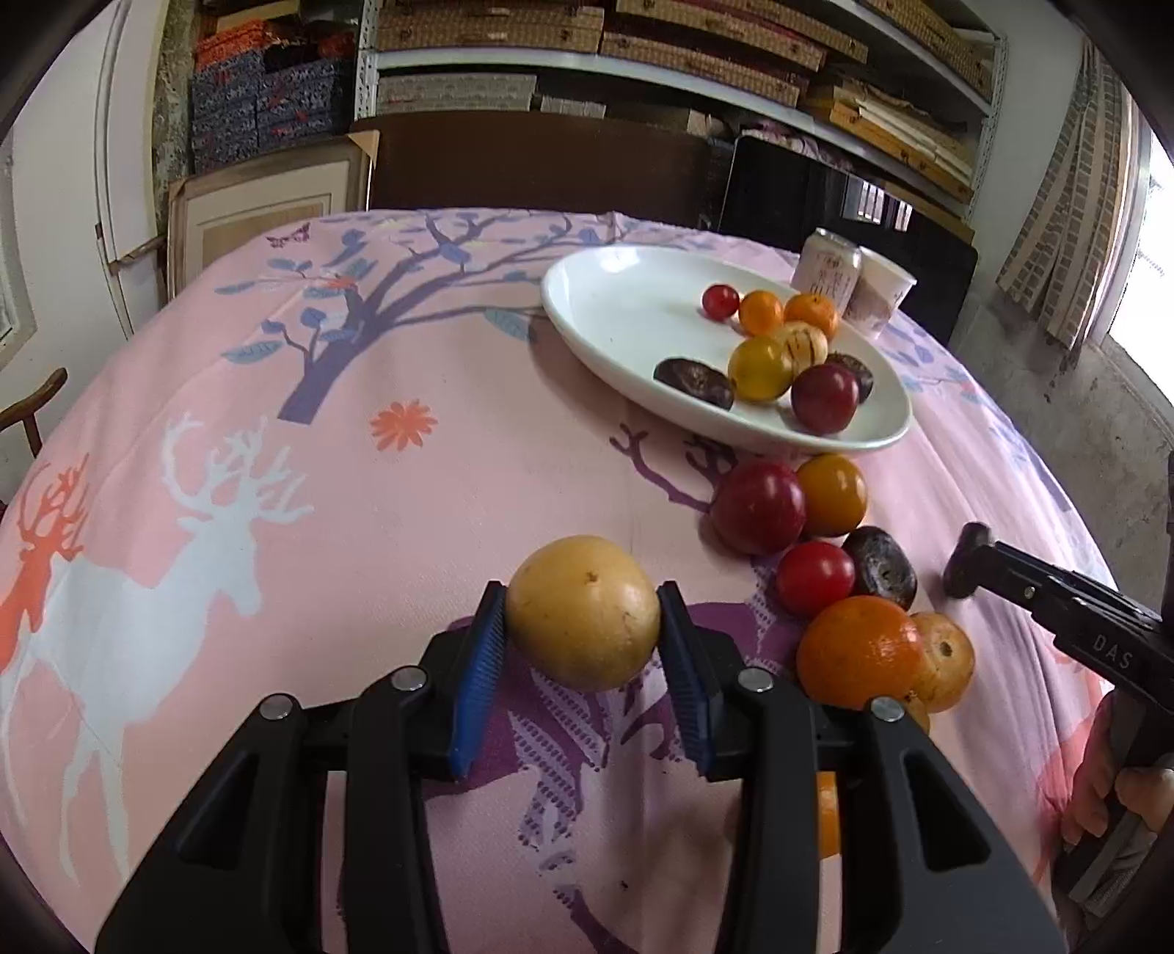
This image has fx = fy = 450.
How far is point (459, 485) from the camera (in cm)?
17.9
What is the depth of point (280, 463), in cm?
17.2
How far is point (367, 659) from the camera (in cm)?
12.5
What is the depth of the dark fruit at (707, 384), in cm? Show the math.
True size ≈ 4.0 cm
Endpoints: (660, 362), (734, 397)
Size in pixels = √((734 − 660)² + (397 − 362)²) = 82 px
Distance = focal length × true size / size in pixels = 450 × 4.0 / 82 = 22.0 cm
